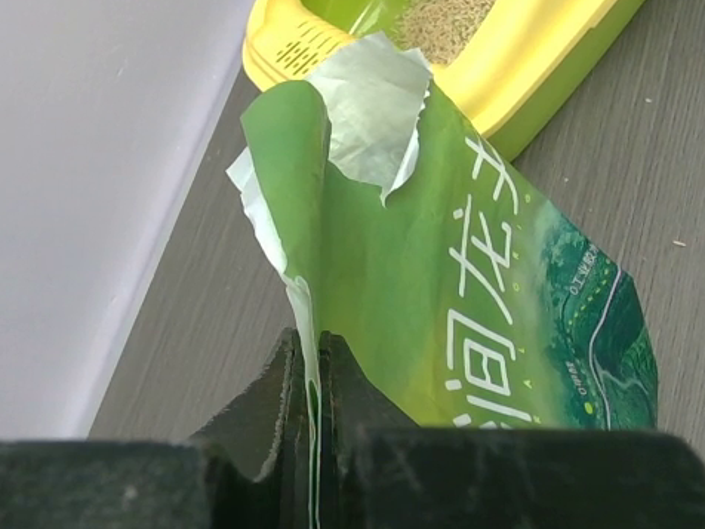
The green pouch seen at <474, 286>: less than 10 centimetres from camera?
nope

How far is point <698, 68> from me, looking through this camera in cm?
39.0 centimetres

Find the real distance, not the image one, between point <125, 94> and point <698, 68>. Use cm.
48.8 centimetres

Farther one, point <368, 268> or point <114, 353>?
point <114, 353>

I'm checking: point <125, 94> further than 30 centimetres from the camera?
yep

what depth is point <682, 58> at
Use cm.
39.7 centimetres

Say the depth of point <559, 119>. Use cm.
42.5 centimetres

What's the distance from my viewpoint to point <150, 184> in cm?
60.9 centimetres

